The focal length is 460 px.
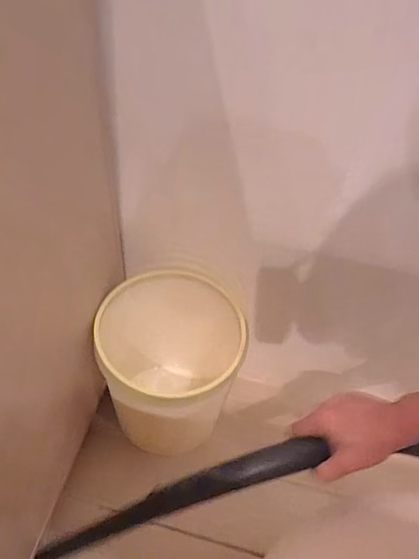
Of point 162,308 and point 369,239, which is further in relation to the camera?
point 162,308

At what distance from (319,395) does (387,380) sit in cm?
12.7

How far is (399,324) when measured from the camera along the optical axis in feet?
2.575

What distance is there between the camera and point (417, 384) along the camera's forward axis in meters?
0.844

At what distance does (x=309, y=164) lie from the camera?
63.9 cm

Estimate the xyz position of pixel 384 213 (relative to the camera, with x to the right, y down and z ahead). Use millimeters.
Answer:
(214, -71, 639)

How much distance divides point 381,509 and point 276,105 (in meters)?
0.450

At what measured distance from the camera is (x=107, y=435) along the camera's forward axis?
86.0 cm

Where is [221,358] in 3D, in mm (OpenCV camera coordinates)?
(22, 164, 918)

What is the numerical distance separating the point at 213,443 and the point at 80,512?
290 mm

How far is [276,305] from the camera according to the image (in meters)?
0.806

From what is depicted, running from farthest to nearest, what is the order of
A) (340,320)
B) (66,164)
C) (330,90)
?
(340,320) > (66,164) > (330,90)

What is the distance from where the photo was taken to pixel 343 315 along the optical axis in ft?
2.618

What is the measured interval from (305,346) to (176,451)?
0.314 meters

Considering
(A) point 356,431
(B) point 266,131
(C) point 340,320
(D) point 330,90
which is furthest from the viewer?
(C) point 340,320

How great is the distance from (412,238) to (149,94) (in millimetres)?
372

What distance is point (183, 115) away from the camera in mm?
628

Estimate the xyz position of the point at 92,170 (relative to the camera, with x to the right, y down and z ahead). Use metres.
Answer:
(-0.170, -0.145, 0.715)

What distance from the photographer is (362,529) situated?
0.450m

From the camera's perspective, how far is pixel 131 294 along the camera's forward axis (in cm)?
82.5

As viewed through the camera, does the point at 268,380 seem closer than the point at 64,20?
No

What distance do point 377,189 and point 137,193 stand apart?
32.7cm
